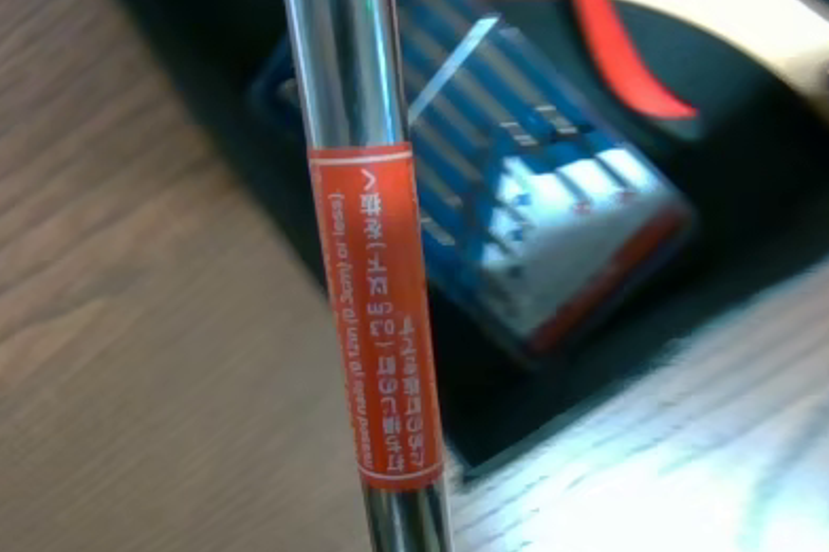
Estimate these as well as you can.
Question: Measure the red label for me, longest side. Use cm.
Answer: In the real world, the longest dimension of the red label is about 3.7cm.

